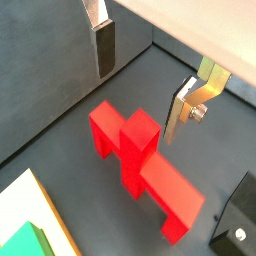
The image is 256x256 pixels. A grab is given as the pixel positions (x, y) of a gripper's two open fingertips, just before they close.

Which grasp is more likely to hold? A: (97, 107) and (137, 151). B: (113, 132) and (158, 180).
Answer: B

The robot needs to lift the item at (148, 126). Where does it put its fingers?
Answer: [[111, 171], [169, 143]]

